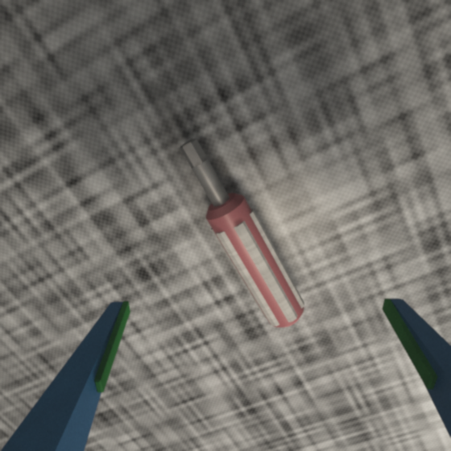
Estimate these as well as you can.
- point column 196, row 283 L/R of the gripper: left
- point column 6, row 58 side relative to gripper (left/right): left
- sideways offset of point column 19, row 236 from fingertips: 11.8 cm to the left
